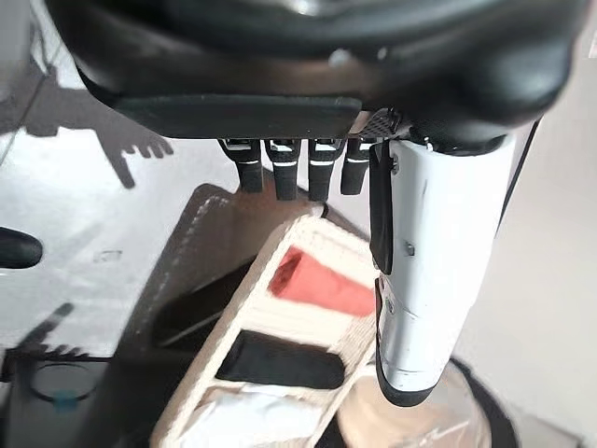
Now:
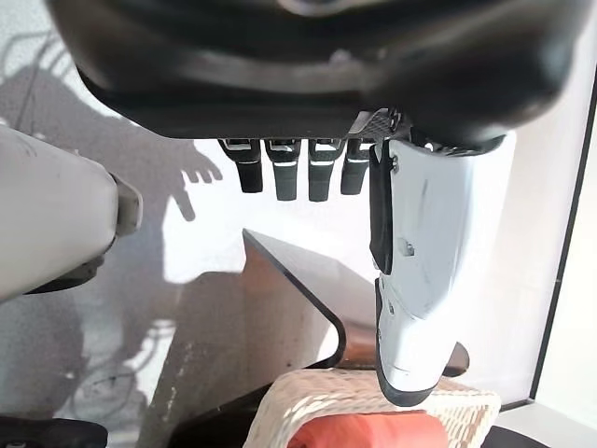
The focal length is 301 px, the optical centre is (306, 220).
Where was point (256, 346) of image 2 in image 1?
[237, 256]
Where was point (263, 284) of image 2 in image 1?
[250, 206]
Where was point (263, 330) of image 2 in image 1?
[244, 244]
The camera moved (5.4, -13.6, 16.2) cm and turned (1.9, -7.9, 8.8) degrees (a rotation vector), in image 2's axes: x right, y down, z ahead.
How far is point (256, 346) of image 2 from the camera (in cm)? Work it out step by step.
In image 1: (237, 256)
Lens distortion: small
With the camera's turn undone = (237, 256) rotated by (-1.9, 7.9, -8.8) degrees = (286, 272)
Shift in y = 272 - 346 = -74 px
Pixels from centre = 272 - 220 = 52 px
Depth = (focal length * move down - pixels from centre * move ahead) / shift = (301 * (-13.6) - 52 * 16.2) / (-74) = (-4093.6 - 842.4) / (-74) = -4936 / (-74) = 66.7 cm
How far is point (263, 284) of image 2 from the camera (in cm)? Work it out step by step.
In image 1: (250, 206)
Lens distortion: small
With the camera's turn undone = (250, 206) rotated by (-1.9, 7.9, -8.8) degrees = (291, 222)
Shift in y = 222 - 284 = -62 px
Pixels from centre = 222 - 220 = 2 px
Depth = (focal length * move down - pixels from centre * move ahead) / shift = (301 * (-13.6) - 2 * 16.2) / (-62) = (-4093.6 - 32.4) / (-62) = -4126 / (-62) = 66.5 cm
